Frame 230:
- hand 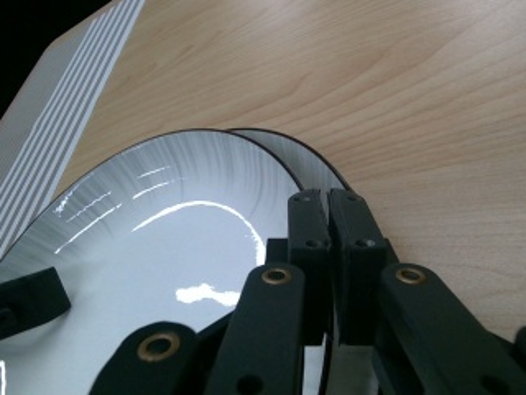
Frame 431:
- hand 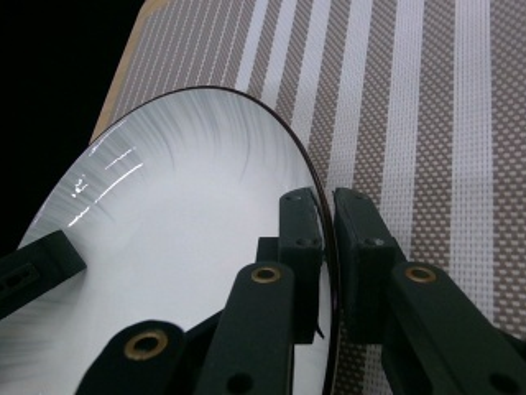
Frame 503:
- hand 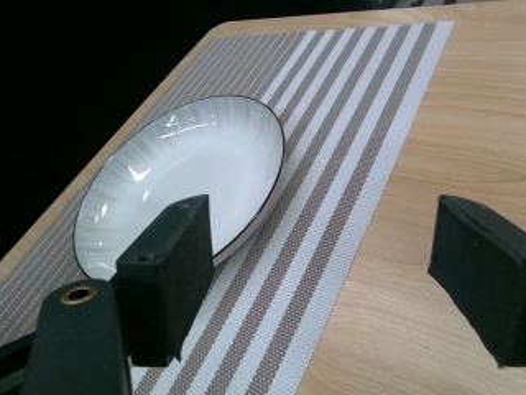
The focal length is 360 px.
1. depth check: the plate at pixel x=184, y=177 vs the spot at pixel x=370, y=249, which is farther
The plate at pixel x=184, y=177
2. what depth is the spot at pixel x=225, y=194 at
28.6cm
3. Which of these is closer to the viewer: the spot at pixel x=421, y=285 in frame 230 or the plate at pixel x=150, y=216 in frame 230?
The spot at pixel x=421, y=285 in frame 230
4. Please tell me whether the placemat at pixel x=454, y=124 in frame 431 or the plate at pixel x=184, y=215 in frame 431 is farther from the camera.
The plate
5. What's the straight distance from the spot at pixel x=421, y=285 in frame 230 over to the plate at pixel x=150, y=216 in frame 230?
15.8cm
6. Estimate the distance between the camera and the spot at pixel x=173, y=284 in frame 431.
16.2cm
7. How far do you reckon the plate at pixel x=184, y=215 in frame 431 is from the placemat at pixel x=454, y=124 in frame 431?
12.0cm
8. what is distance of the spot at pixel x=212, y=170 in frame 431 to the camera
16.8cm
